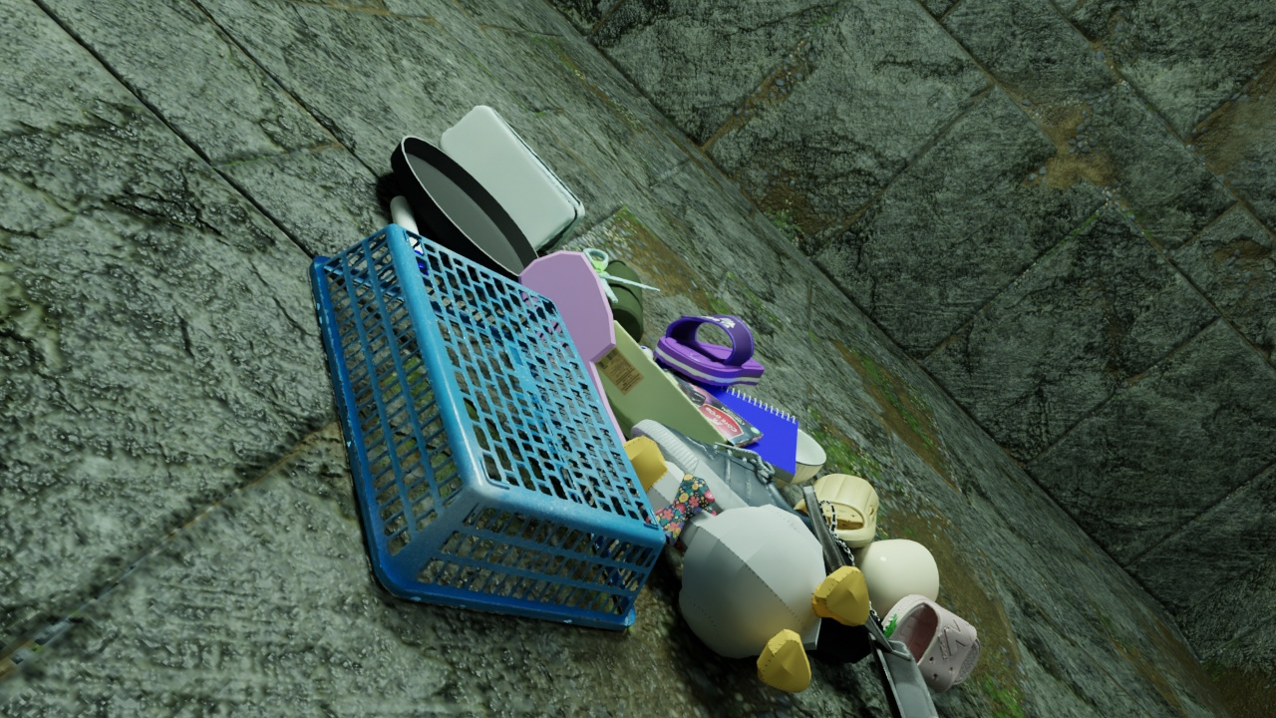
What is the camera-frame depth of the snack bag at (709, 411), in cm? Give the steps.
Opposite edges: (664, 372), (757, 441)
Actual size across the line of sight ≈ 14.1 cm
Apparent size = sqrt((757 - 664)^2 + (441 - 372)^2) = 116 px
Focal length ≈ 910 px
Depth = focal length * actual size / apparent size = 910 * 14.1 / 116 = 110.6 cm
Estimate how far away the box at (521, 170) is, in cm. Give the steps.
Opposite edges: (459, 120), (567, 236)
Actual size across the line of sight ≈ 21.5 cm
Apparent size = sqrt((567 - 459)^2 + (236 - 120)^2) = 158 px
Depth = focal length * actual size / apparent size = 910 * 21.5 / 158 = 123.8 cm
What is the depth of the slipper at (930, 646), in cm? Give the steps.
Opposite edges: (901, 599), (967, 677)
Actual size across the line of sight ≈ 12.5 cm
Apparent size = sqrt((967 - 901)^2 + (677 - 599)^2) = 102 px
Depth = focal length * actual size / apparent size = 910 * 12.5 / 102 = 111.5 cm
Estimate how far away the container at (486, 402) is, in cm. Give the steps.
Opposite edges: (425, 238), (507, 614)
Actual size across the line of sight ≈ 32.8 cm
Apparent size = sqrt((507 - 425)^2 + (614 - 238)^2) = 385 px
Depth = focal length * actual size / apparent size = 910 * 32.8 / 385 = 77.5 cm
